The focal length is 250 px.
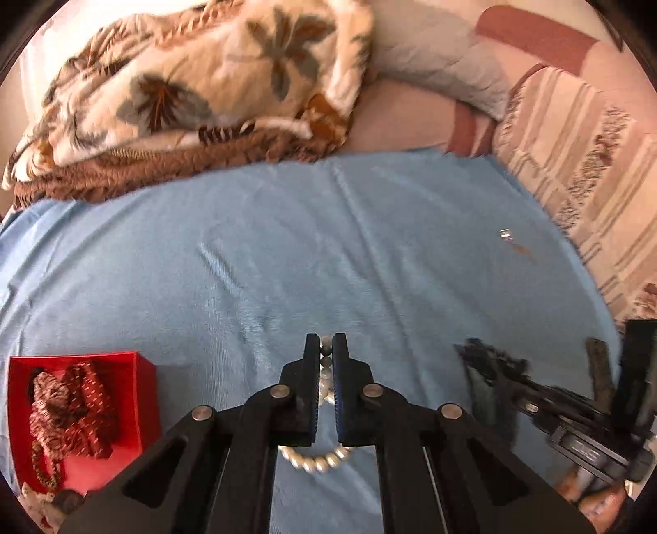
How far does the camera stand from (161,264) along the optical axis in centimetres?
23.5

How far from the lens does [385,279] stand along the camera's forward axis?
0.841 ft

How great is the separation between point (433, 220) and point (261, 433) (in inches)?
13.04

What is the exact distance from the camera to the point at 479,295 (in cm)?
25.5

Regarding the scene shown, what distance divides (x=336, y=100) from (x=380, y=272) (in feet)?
0.874

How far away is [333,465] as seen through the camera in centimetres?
15.2

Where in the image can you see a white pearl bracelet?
(316,460)

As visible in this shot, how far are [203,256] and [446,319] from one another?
0.264 m

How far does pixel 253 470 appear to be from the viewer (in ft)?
0.143

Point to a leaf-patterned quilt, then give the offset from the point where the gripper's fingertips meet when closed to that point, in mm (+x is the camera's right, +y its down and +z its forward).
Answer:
(184, 90), offset (-184, -274, 92)

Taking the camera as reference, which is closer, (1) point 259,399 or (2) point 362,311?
(1) point 259,399

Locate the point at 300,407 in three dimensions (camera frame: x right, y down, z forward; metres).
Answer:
(-0.008, 0.042, 0.072)

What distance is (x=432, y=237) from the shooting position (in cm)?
29.9

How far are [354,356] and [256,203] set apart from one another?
21.9 centimetres

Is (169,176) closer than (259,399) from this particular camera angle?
No

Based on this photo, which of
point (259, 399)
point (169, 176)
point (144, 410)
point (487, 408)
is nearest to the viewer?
point (259, 399)

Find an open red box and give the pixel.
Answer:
[82, 411]

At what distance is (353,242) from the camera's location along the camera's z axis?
28.1 centimetres

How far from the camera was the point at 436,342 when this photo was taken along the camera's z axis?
8.66 inches

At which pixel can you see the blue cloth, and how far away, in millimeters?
(287, 247), 267 millimeters

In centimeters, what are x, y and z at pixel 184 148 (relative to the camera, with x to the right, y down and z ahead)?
(-21.2, -18.9, 29.7)
